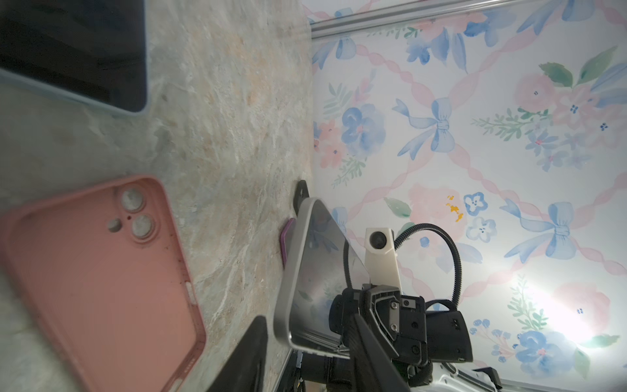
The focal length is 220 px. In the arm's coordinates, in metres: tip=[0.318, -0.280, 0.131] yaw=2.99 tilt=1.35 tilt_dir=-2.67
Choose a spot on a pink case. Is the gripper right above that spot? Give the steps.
Pink case: pixel (103, 286)
Going straight down, the gripper lands at: (296, 326)
Gap right in the picture: about -0.001 m
Gap up in the picture: about 0.010 m
Picture right, in the arm's axes = (cos(yaw), sin(yaw)) = (cos(2.99), sin(2.99)) = (-0.989, 0.151)
Picture up, in the arm's axes = (-sin(yaw), cos(yaw)) = (-0.151, -0.989)
Move = gap right * picture right + gap up * picture up = -0.001 * (-0.989, 0.151) + 0.010 * (-0.151, -0.989) = (-0.001, -0.010) m
Goal = tip + move = (0.318, -0.280) + (-0.001, -0.010) = (0.317, -0.290) m
Distance to move = sqrt((-0.001)^2 + (-0.010)^2) = 0.010 m
Lined up (within 0.02 m)? 0.010 < 0.02, so yes
